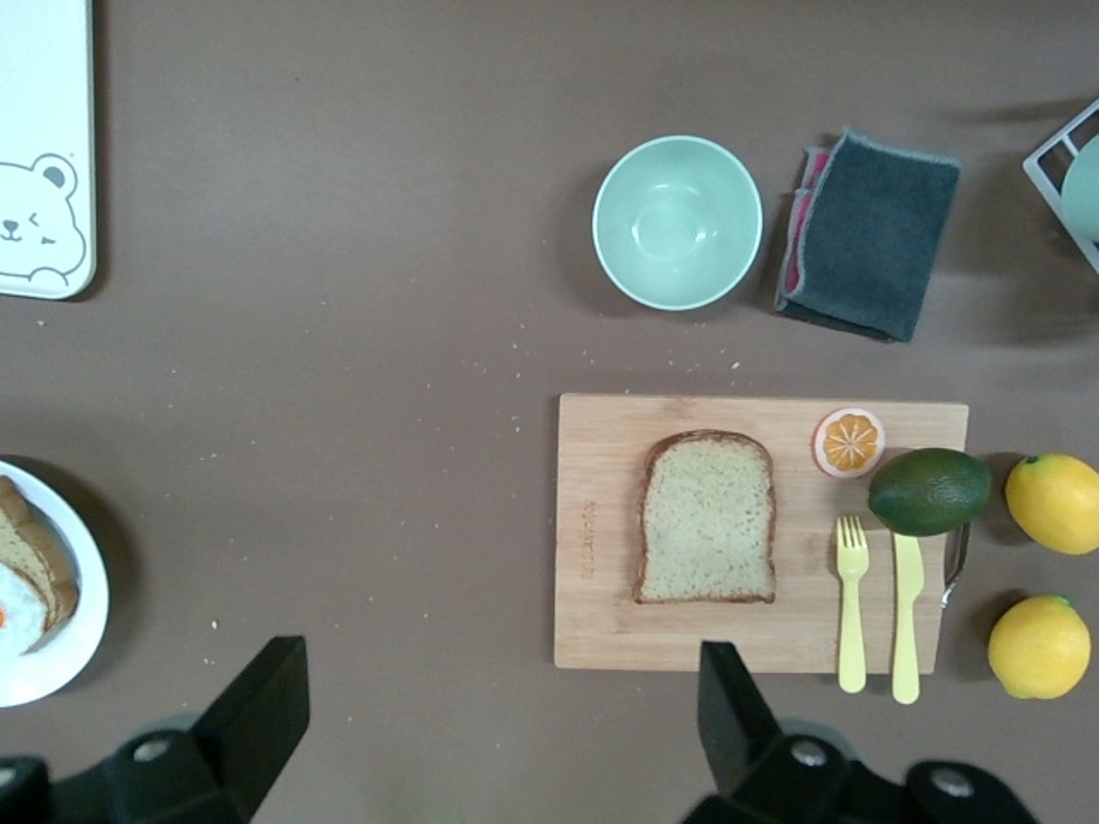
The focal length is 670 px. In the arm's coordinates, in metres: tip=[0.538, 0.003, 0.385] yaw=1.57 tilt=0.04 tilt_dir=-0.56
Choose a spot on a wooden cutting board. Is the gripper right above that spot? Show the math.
Wooden cutting board: pixel (608, 433)
Going straight down, the gripper lands at: (546, 416)
Error right in the picture ≈ 0.051 m
Error up in the picture ≈ -0.012 m
Picture right, in the arm's axes = (cos(yaw), sin(yaw)) = (cos(1.57), sin(1.57)) = (0.001, 1.000)
Picture up, in the arm's axes = (-sin(yaw), cos(yaw)) = (-1.000, 0.001)
Move = error right × picture right + error up × picture up = 0.051 × (0.001, 1.000) + (-0.012) × (-1.000, 0.001) = (0.012, 0.051) m
Target = tip + move = (0.538, 0.003) + (0.012, 0.051) = (0.550, 0.054) m
Length of the move = √(0.012² + 0.051²) = 0.052 m
Lined up (within 0.02 m)? 0.052 ≥ 0.02, so no
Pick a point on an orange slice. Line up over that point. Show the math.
Orange slice: pixel (849, 438)
Going straight down, the gripper lands at: (546, 416)
Error right in the picture ≈ 0.242 m
Error up in the picture ≈ -0.017 m
Picture right, in the arm's axes = (cos(yaw), sin(yaw)) = (cos(1.57), sin(1.57)) = (0.001, 1.000)
Picture up, in the arm's axes = (-sin(yaw), cos(yaw)) = (-1.000, 0.001)
Move = error right × picture right + error up × picture up = 0.242 × (0.001, 1.000) + (-0.017) × (-1.000, 0.001) = (0.017, 0.242) m
Target = tip + move = (0.538, 0.003) + (0.017, 0.242) = (0.555, 0.245) m
Length of the move = √(0.017² + 0.242²) = 0.243 m
Lined up before the move (within 0.02 m)? 0.243 ≥ 0.02, so no
